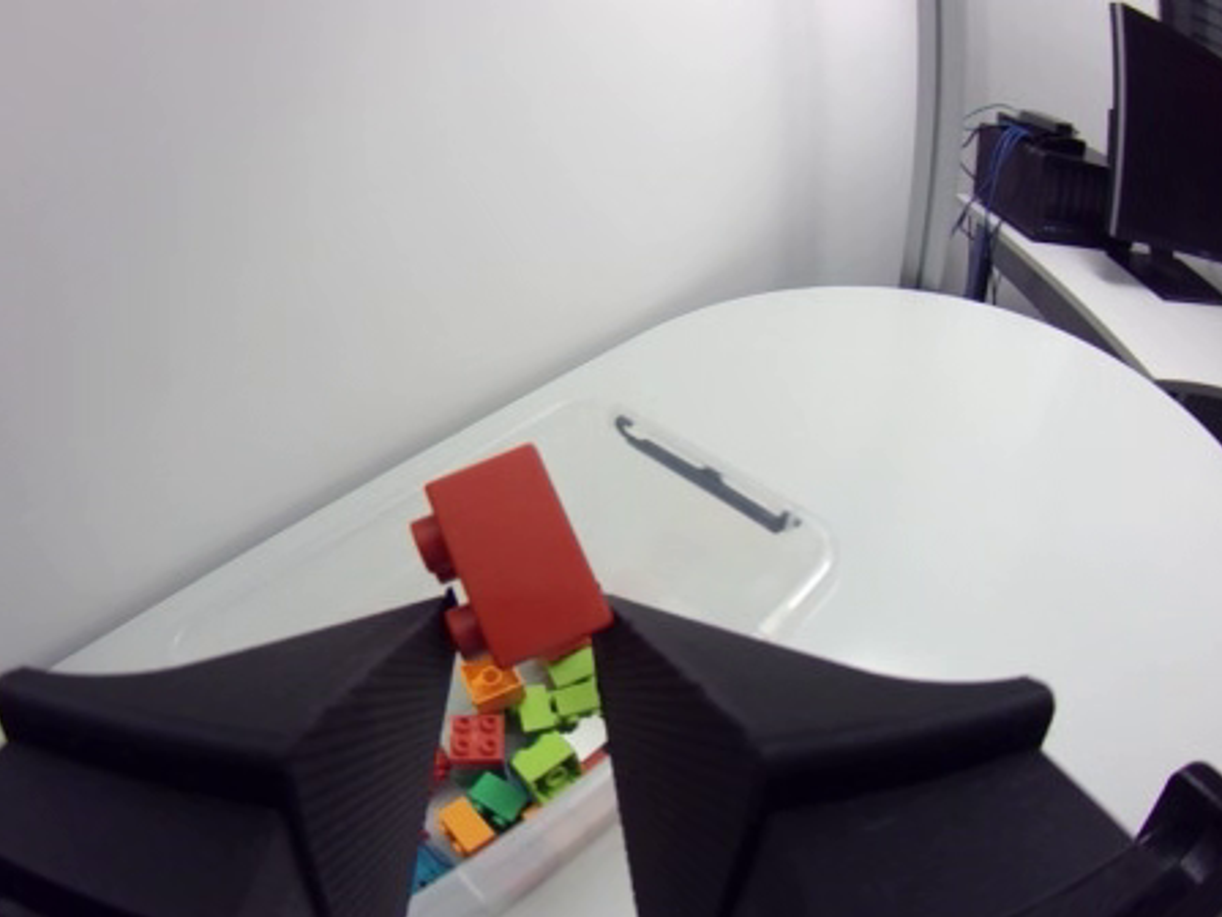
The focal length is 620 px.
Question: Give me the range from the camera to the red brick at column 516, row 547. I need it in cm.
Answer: 9cm

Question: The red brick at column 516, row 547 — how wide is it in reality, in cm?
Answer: 2cm

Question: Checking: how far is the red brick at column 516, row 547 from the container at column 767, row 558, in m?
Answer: 0.24m

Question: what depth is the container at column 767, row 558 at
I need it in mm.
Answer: 290mm

